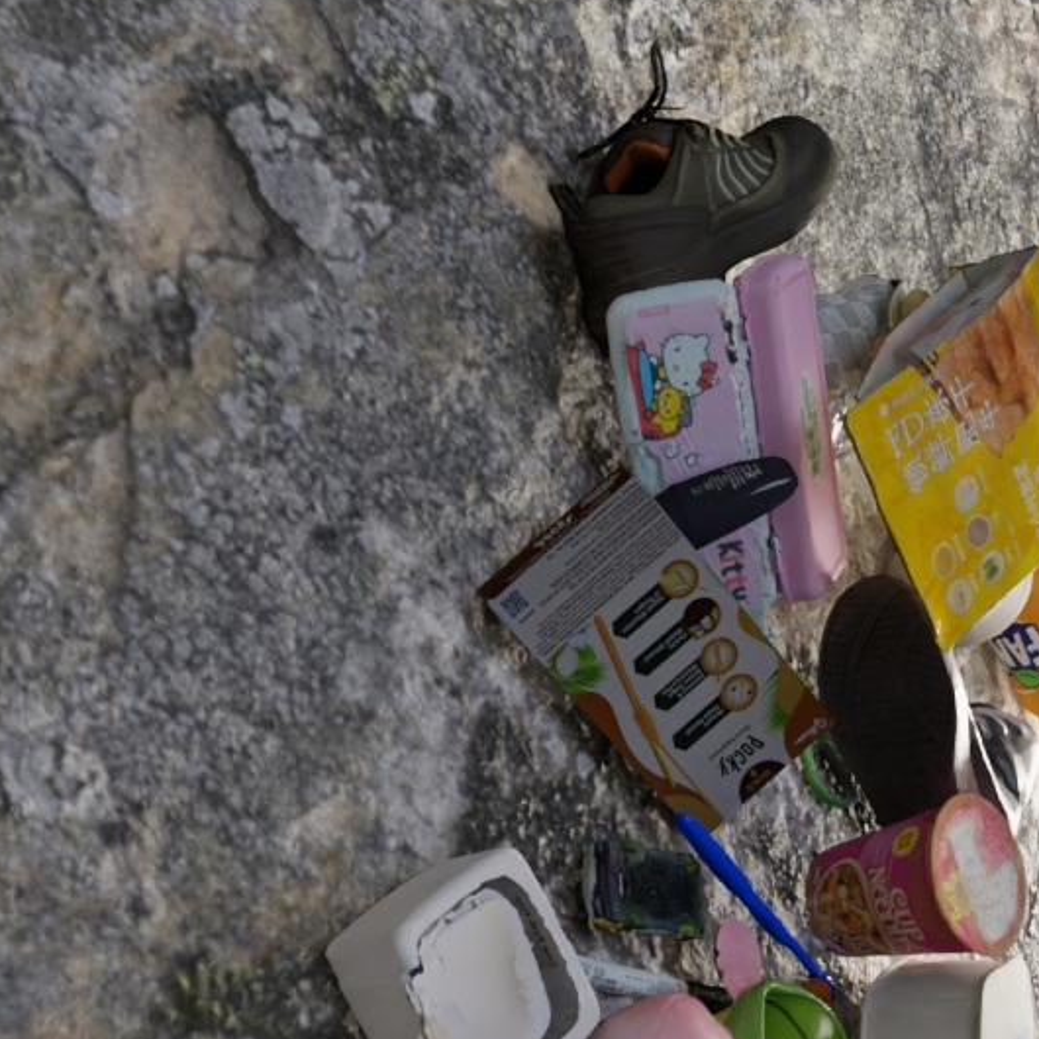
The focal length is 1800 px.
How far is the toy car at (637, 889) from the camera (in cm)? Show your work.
Edges: (582, 889), (705, 889)
Actual size parallel to the image plane ≈ 6.6 cm
Size in pixels = 705 - 582 = 123 px
Depth = focal length × actual size / size in pixels = 1800 × 6.6 / 123 = 96.6 cm
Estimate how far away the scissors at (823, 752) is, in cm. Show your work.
Edges: (772, 606), (838, 812)
Actual size parallel to the image plane ≈ 13.5 cm
Size in pixels = √((838 - 772)² + (812 - 606)²) = 216 px
Depth = focal length × actual size / size in pixels = 1800 × 13.5 / 216 = 112.5 cm
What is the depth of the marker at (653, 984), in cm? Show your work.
Edges: (581, 964), (733, 1001)
Actual size parallel to the image plane ≈ 8.3 cm
Size in pixels = √((733 - 581)² + (1001 - 964)²) = 156 px
Depth = focal length × actual size / size in pixels = 1800 × 8.3 / 156 = 95.8 cm
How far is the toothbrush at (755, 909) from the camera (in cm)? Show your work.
Edges: (677, 812), (833, 1001)
Actual size parallel to the image plane ≈ 14.0 cm
Size in pixels = √((833 - 677)² + (1001 - 812)²) = 245 px
Depth = focal length × actual size / size in pixels = 1800 × 14.0 / 245 = 102.9 cm
